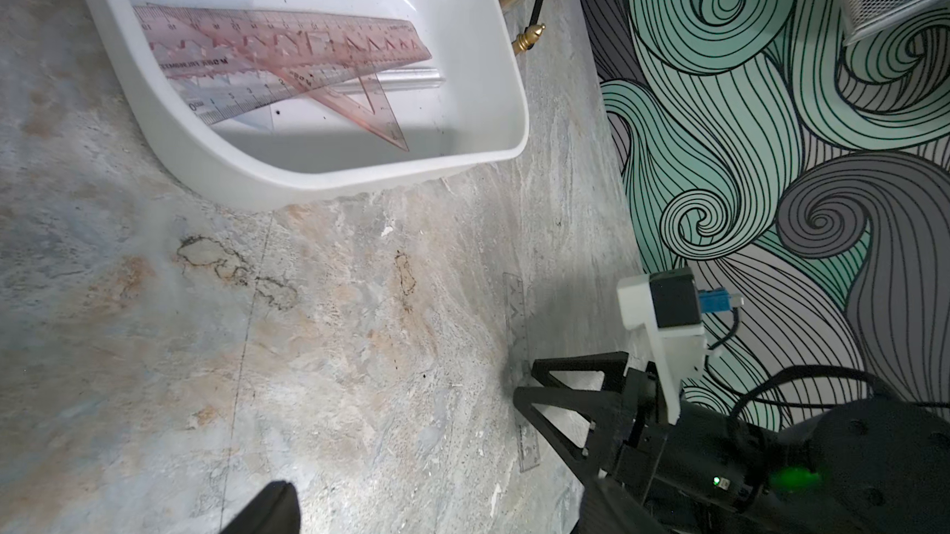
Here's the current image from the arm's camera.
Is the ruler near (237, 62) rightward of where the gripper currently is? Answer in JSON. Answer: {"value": false}
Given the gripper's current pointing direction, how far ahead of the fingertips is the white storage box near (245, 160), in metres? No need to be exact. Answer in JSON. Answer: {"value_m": 0.07}
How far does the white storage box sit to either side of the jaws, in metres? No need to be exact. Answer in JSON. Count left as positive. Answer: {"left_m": 0.07}
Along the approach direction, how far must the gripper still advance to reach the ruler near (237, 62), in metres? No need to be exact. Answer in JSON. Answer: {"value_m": 0.15}
